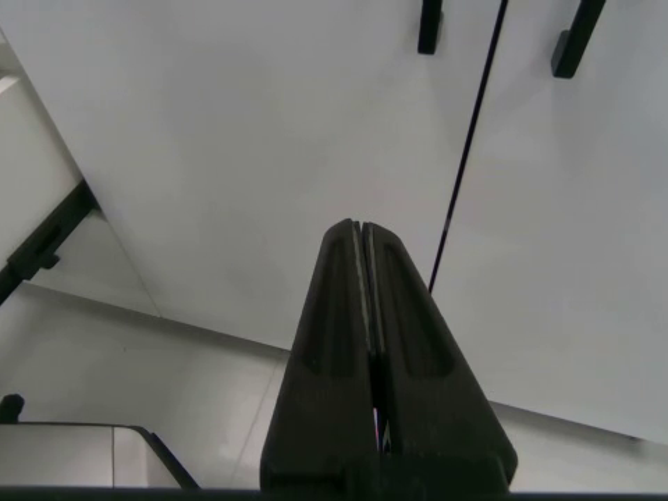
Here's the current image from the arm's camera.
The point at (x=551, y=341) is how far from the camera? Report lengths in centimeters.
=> 48.9 cm
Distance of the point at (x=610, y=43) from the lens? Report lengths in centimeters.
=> 25.9 cm
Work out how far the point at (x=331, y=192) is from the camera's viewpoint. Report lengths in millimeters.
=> 426 mm
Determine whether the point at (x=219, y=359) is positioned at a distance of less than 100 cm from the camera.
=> yes
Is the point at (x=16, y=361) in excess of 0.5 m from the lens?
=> yes
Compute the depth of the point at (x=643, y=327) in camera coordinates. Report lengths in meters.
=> 0.431 m
